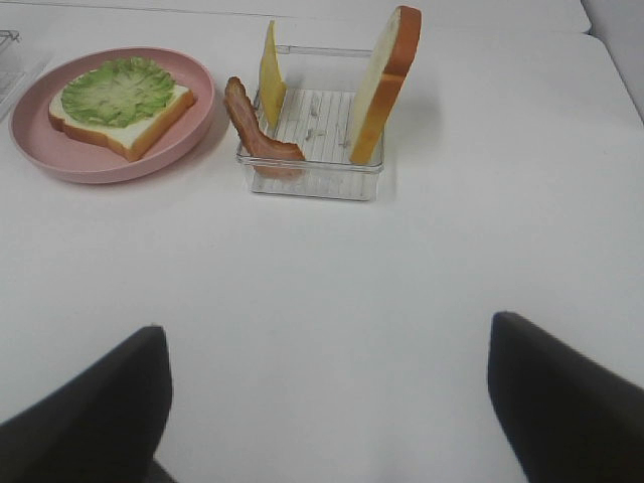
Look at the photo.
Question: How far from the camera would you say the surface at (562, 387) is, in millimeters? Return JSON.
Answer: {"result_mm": 89}

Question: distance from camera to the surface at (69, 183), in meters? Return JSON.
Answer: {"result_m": 0.497}

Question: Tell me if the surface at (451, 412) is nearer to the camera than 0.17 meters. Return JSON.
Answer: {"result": false}

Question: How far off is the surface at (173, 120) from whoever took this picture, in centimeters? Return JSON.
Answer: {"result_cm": 54.4}

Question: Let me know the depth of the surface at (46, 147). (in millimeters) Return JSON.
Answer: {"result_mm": 521}

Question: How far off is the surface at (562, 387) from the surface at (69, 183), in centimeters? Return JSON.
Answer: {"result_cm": 50.4}

